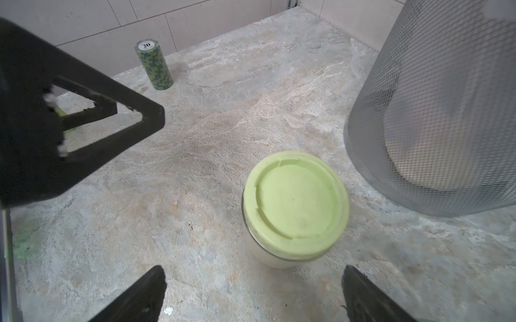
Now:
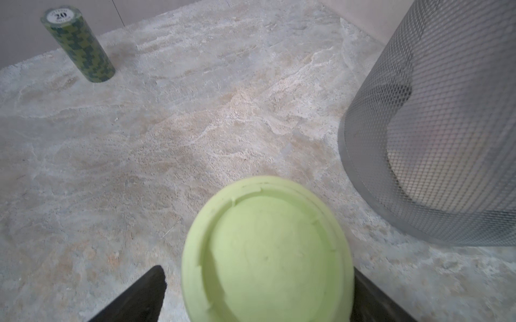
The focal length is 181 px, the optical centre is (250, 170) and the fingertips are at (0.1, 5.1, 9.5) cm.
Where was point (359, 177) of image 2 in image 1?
[360, 160]
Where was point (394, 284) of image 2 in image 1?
[386, 241]
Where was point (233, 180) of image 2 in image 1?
[258, 159]
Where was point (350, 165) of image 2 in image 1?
[352, 151]
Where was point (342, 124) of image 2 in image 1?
[347, 120]
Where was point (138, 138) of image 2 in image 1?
[189, 128]
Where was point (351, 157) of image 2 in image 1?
[353, 145]
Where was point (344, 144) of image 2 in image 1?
[348, 136]
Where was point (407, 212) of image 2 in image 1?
[401, 187]
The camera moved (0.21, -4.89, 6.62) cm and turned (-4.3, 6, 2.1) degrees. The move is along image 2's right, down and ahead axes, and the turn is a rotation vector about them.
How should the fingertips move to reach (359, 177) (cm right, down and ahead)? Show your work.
Match in image 1: (360, 160)
Lens distortion: small
Corrected for the turn = (360, 160) rotated by (4.3, -6, -2.1) degrees = (336, 144)
Disparity in y = 144 - 177 = -33 px
Pixels from centre = 144 - 170 = -26 px
Depth = (focal length * move down - pixels from centre * move ahead) / disparity = (181 * (-4.89) - (-26) * 6.62) / (-33) = (-885.09 - (-172.12)) / (-33) = -712.97 / (-33) = 21.6 cm
Right of the camera ~ 13.2 cm
Down from the camera ~ 0.7 cm
From the fingertips = (right, down, depth) - fingertips = (13.2, 0.7, 21.6) - (0.1, 5.1, 9.5) = (13.1, -4.4, 12.1) cm
Would closing now pinch that exact spot? no
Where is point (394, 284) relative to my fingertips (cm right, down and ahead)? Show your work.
Match in image 1: (386, 241)
Lens distortion: small
Corrected for the turn = (386, 241) rotated by (4.3, -6, -2.1) degrees = (358, 217)
Disparity in y = 217 - 284 = -67 px
Pixels from centre = 217 - 170 = 47 px
Depth = (focal length * move down - pixels from centre * move ahead) / disparity = (181 * (-4.89) - 47 * 6.62) / (-67) = (-885.09 - 311.14) / (-67) = -1196.23 / (-67) = 17.9 cm
Right of the camera ~ 14.4 cm
Down from the camera ~ 10.6 cm
From the fingertips = (right, down, depth) - fingertips = (14.4, 10.6, 17.9) - (0.1, 5.1, 9.5) = (14.3, 5.5, 8.4) cm
Would closing now pinch that exact spot? no
